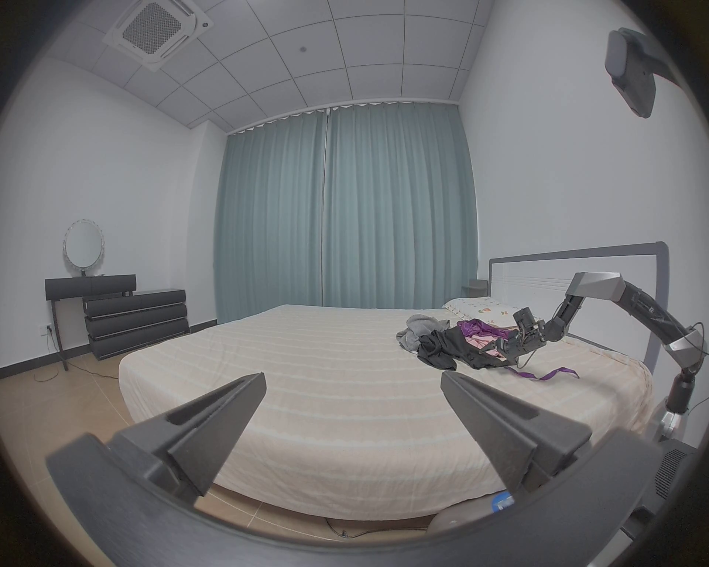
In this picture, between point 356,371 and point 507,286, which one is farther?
point 507,286

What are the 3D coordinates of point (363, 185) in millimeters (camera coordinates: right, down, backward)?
(103, -1075, -1965)

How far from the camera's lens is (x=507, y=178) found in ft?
3.792

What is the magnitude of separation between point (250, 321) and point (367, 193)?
1688 mm

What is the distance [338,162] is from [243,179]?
1.321 meters

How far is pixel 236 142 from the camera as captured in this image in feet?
7.163

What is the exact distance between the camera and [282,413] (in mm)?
384

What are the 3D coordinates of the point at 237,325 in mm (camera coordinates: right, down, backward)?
(-720, 262, -1062)

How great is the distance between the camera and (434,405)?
40.9cm

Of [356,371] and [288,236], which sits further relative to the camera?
[288,236]

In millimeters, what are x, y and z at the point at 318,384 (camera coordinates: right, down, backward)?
(-104, 298, -521)

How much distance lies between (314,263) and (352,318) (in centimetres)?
97.9

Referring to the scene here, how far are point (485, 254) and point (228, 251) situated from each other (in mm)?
3036

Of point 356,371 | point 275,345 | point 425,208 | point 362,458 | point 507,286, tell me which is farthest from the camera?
point 425,208

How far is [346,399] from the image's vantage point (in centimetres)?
45.3

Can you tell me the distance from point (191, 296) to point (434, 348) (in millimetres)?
2684

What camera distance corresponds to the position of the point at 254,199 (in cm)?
216.2

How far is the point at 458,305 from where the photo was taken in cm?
137.5

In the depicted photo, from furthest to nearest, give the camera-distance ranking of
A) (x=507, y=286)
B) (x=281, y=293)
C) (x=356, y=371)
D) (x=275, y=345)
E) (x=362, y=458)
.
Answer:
(x=281, y=293) > (x=507, y=286) > (x=275, y=345) > (x=356, y=371) > (x=362, y=458)

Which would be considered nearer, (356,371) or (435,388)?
(435,388)

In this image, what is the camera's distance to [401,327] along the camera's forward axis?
111.2cm

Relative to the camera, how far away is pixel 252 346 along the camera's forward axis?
763 millimetres

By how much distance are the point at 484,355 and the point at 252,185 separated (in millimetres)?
2859
